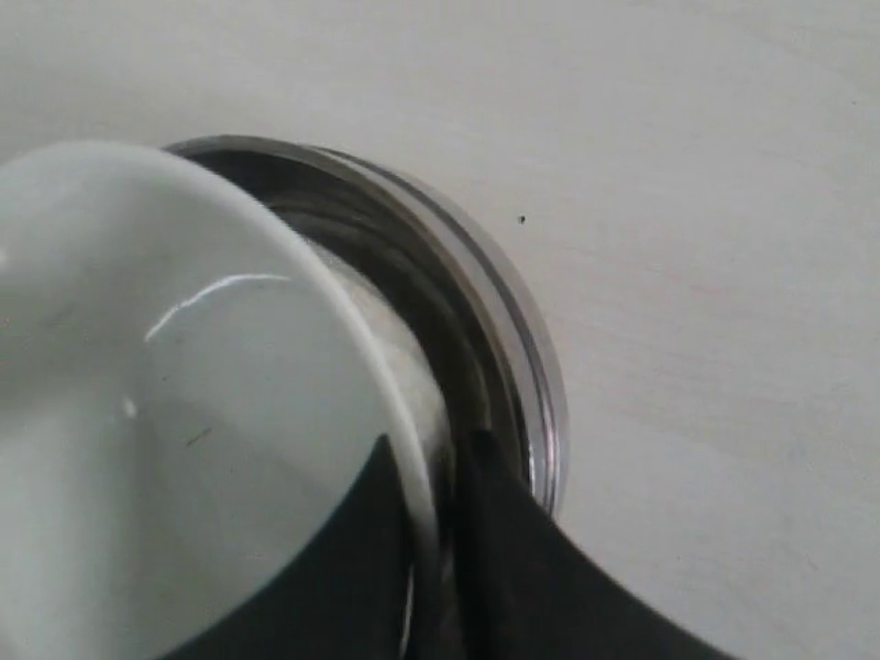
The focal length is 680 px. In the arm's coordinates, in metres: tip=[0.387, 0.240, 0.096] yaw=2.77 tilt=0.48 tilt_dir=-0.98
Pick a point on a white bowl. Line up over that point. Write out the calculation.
White bowl: pixel (200, 392)
Going straight down, the gripper lands at: (553, 381)
Gap right in the image ≈ -0.070 m
Gap up in the image ≈ 0.005 m
Image right, in the arm's axes = (cos(yaw), sin(yaw)) = (cos(2.77), sin(2.77)) = (-0.932, 0.363)
Image up, in the arm's axes = (-sin(yaw), cos(yaw)) = (-0.363, -0.932)
Move = gap right * image right + gap up * image up = -0.070 * (-0.932, 0.363) + 0.005 * (-0.363, -0.932) = (0.063, -0.030) m
Goal = tip + move = (0.387, 0.240) + (0.063, -0.030) = (0.450, 0.210) m
Distance to move = sqrt(0.063^2 + (-0.030)^2) = 0.070 m
Lined up before the move (within 0.02 m)? 0.070 >= 0.02, so no
